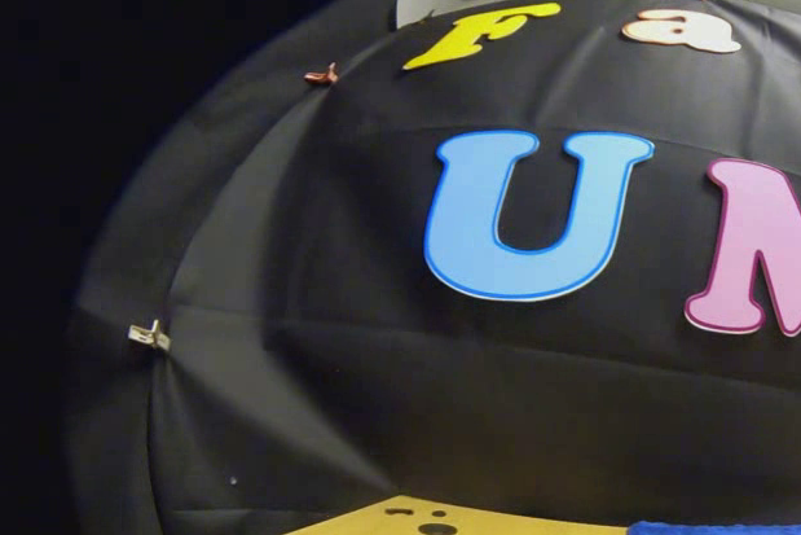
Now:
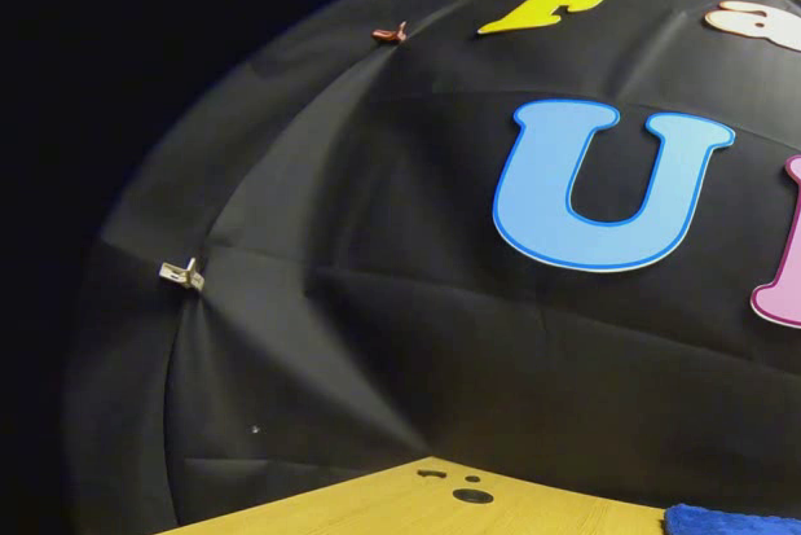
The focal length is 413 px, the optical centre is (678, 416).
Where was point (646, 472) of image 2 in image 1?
[601, 493]
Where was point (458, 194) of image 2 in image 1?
[392, 236]
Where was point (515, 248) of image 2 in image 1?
[449, 285]
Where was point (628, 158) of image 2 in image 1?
[549, 183]
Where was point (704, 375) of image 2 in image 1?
[647, 390]
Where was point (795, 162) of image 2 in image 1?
[717, 166]
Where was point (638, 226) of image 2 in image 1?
[565, 249]
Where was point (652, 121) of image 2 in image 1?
[571, 142]
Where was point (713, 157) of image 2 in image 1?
[634, 171]
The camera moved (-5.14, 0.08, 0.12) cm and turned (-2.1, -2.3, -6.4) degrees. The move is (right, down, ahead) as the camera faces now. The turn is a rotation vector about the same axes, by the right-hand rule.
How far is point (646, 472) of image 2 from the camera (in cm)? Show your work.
Same point in image 1: (601, 493)
Lens distortion: too large to triangulate
Depth by eye ~ 61.0 cm
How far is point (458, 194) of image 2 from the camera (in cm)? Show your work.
Same point in image 1: (392, 236)
Lens distortion: too large to triangulate
Depth by eye ~ 45.1 cm
